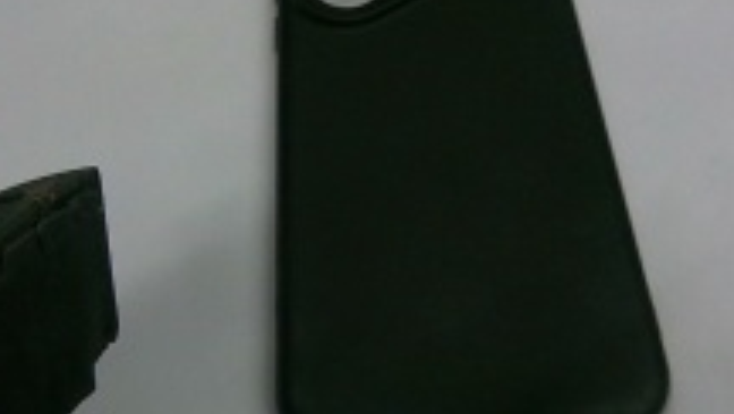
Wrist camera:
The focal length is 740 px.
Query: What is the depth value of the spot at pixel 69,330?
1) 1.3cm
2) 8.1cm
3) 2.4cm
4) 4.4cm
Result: 2
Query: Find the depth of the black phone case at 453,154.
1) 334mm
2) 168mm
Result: 2
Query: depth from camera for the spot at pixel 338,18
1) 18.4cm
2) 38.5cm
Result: 1
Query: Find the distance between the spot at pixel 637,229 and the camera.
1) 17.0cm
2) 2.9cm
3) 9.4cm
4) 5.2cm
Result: 1
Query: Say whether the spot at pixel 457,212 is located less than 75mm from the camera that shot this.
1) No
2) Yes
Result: 1
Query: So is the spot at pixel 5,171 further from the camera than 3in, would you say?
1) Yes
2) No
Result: 1
